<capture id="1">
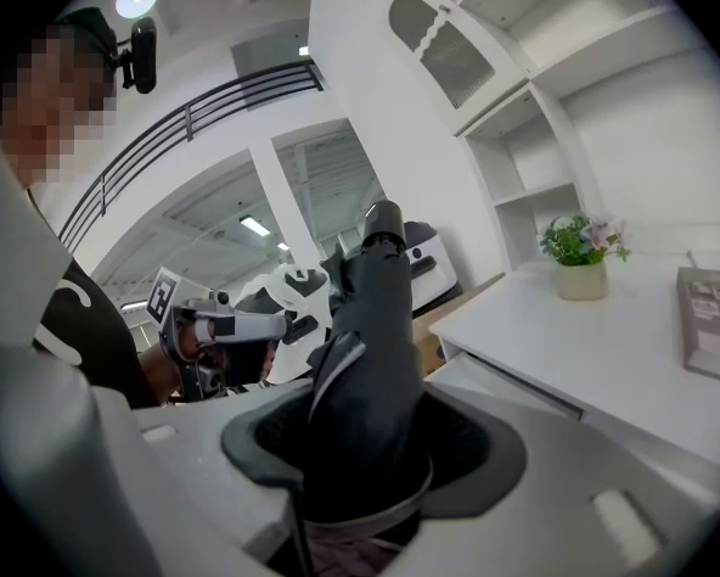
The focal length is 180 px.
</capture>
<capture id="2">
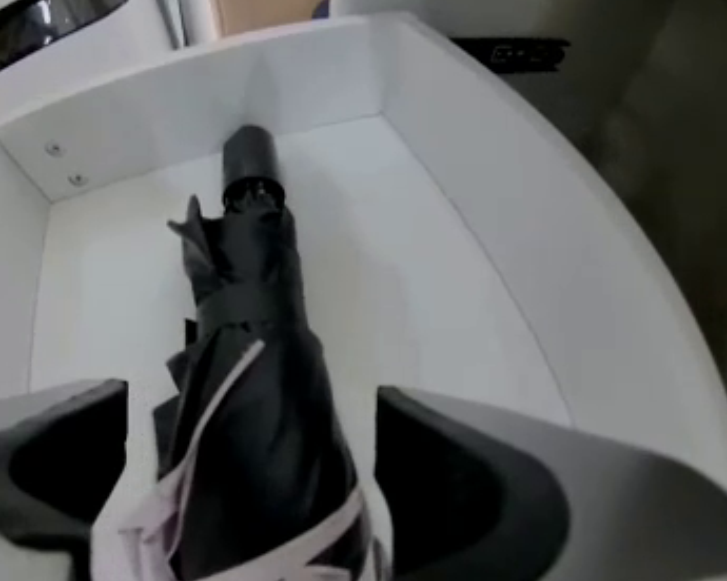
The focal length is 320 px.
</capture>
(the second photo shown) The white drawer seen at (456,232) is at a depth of 21.7 cm.
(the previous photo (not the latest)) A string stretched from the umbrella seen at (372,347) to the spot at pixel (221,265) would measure 461.2 cm.
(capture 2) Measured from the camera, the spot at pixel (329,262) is 19.2 cm away.
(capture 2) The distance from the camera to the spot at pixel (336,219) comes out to 20.3 cm.
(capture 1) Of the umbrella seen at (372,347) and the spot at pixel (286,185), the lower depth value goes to the umbrella seen at (372,347).
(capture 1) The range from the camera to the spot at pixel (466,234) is 92.5 cm.
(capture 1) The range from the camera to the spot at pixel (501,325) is 34.4 cm.
